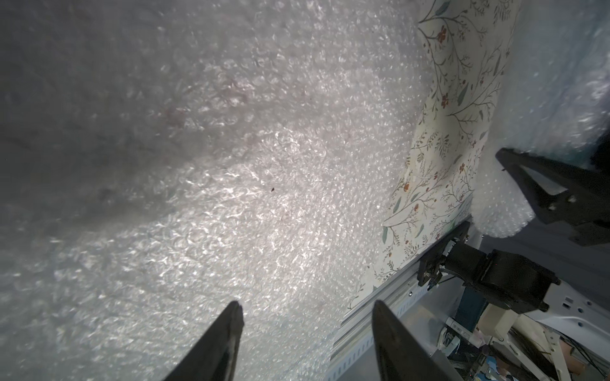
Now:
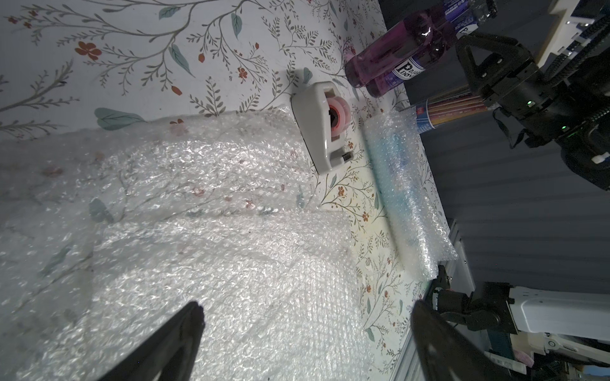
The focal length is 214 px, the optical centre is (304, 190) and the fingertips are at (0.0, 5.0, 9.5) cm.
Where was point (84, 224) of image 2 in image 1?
out of view
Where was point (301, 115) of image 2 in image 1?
out of view
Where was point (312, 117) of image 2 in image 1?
out of view
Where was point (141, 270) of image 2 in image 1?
out of view
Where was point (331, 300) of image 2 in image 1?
[374, 160]
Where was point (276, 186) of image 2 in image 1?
out of view
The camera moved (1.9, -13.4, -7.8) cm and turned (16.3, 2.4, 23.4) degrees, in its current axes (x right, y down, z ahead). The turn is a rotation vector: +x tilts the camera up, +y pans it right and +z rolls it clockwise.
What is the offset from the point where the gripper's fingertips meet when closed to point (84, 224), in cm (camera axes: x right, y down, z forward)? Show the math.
In image 1: out of view, so can't triangulate
Depth by eye ≈ 15.8 cm
Right of the camera ≈ -16.4 cm
Down from the camera ≈ 2.4 cm
From the fingertips = (right, down, depth) - fingertips = (-16.4, 2.4, 15.8) - (0.0, 5.0, 9.5) = (-16.4, -2.6, 6.3) cm
If I closed now, would that point be between the fingertips? no
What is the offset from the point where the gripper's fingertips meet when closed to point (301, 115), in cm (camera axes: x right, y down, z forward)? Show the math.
In image 1: out of view, so can't triangulate
Depth by eye ≈ 30.4 cm
Right of the camera ≈ -0.4 cm
Down from the camera ≈ -10.0 cm
From the fingertips = (right, down, depth) - fingertips = (-0.4, -10.0, 30.4) - (0.0, 5.0, 9.5) = (-0.4, -15.0, 20.9) cm
If I closed now, would that point be between the fingertips? no
